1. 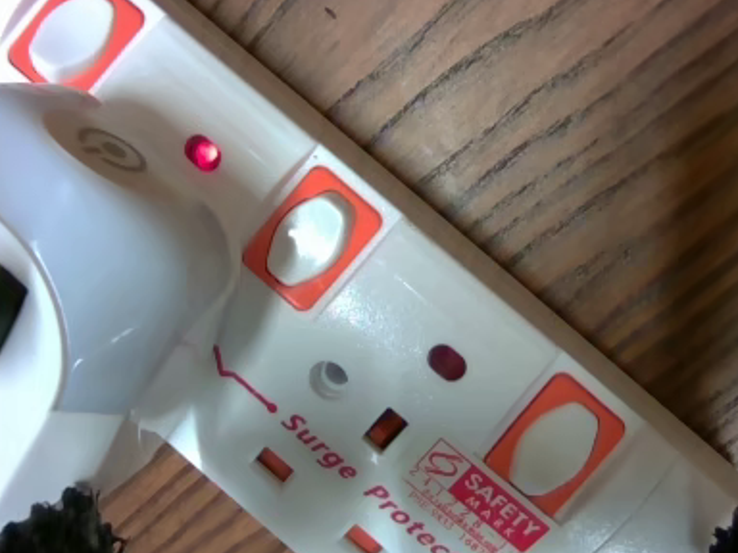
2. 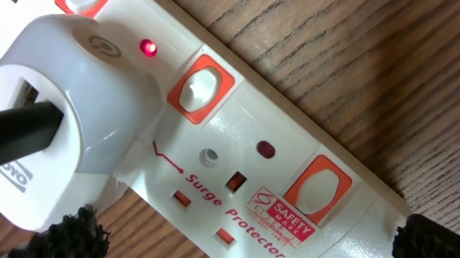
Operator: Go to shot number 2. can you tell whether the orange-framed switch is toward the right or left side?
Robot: right
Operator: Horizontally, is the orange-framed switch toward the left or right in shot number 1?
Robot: right
